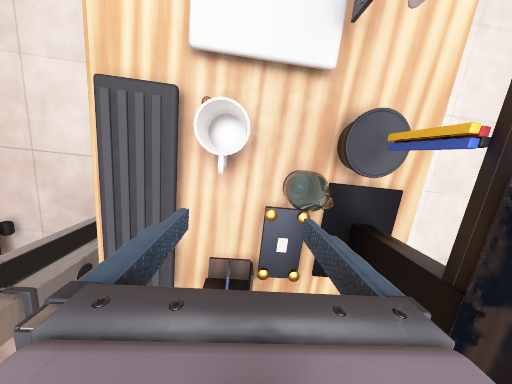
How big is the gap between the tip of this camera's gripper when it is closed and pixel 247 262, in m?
0.271

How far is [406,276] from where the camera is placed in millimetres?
283

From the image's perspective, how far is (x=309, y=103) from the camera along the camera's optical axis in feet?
1.254

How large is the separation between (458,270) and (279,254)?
29.3cm

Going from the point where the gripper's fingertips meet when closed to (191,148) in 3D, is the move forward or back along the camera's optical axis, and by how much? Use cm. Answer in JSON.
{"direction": "forward", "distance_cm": 18.0}

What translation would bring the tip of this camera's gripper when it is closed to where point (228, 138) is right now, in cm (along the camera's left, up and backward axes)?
(4.8, 14.9, -17.5)

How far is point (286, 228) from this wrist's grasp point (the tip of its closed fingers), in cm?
23.9

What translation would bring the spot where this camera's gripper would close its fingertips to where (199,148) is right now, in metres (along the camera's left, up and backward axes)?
(0.111, 0.129, -0.181)

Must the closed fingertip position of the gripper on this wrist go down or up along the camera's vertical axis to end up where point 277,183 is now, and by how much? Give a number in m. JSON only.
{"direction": "up", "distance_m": 0.055}

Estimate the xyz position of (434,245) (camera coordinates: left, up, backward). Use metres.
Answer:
(-1.327, -0.398, -1.341)

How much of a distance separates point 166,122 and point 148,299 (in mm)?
355

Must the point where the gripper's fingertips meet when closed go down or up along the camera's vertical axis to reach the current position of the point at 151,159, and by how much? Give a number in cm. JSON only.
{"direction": "up", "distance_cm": 10.0}

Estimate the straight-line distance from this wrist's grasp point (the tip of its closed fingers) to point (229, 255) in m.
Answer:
0.270

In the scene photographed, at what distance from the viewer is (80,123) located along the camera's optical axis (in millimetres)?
1024

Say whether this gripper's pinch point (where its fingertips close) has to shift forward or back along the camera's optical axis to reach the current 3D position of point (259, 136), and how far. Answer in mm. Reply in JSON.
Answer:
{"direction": "forward", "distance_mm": 184}

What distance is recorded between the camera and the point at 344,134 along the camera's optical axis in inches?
14.67

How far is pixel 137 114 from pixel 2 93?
1367 millimetres

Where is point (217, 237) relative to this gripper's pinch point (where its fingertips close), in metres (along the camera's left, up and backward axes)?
(0.082, -0.073, -0.225)

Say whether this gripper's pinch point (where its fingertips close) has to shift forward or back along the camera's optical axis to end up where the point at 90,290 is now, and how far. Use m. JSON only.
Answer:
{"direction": "back", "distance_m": 0.141}

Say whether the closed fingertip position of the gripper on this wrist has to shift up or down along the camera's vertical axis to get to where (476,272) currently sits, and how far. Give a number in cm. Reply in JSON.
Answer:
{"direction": "down", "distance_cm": 5.3}
